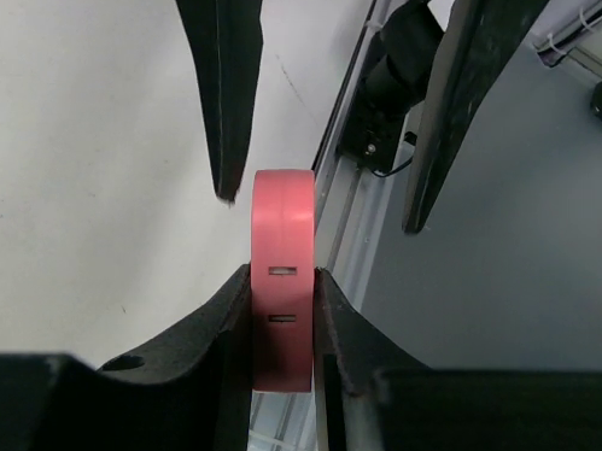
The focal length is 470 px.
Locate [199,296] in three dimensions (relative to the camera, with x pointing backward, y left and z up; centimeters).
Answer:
(-43.1, 9.2, -6.4)

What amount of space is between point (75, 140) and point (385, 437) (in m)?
0.464

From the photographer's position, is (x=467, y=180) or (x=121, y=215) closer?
(x=121, y=215)

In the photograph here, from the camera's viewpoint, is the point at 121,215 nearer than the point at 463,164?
Yes

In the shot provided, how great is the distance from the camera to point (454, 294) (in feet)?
1.762

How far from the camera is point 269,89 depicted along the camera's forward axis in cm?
53.2

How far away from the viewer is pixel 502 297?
0.563 meters

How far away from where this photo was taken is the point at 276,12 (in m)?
0.572

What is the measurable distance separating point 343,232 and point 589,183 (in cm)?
43.3

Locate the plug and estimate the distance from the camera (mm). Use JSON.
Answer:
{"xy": [285, 206], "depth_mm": 125}

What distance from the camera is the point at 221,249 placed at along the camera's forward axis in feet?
1.484

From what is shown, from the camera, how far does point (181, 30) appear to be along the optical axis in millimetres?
513

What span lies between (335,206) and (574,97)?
0.503 meters

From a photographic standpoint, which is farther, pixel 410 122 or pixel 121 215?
pixel 410 122

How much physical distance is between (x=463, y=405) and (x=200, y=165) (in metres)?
0.458

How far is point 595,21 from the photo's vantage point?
671 mm

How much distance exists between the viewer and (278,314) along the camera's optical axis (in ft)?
0.337

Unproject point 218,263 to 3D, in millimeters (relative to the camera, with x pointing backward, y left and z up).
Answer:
(-447, 77, -36)
